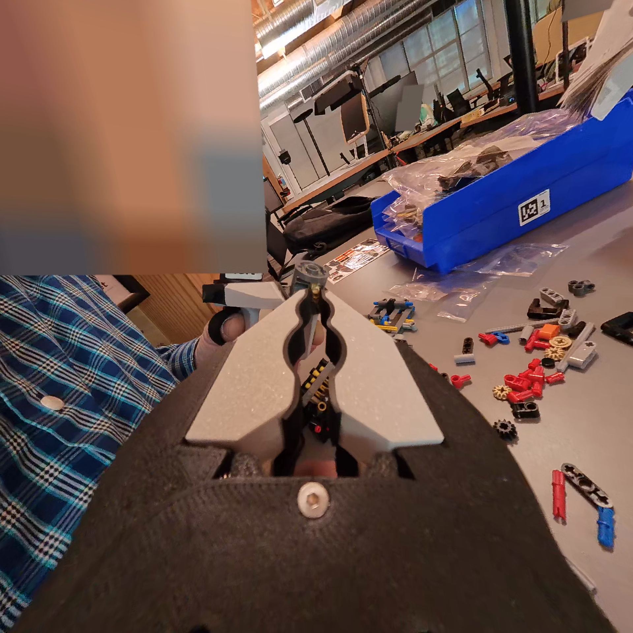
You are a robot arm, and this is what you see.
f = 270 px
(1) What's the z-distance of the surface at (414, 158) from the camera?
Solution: 4661 mm
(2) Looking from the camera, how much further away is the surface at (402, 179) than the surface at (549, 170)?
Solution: 118 mm
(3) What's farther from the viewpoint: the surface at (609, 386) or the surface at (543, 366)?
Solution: the surface at (543, 366)
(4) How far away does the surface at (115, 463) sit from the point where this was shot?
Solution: 59 mm
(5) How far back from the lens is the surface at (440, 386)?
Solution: 78 mm
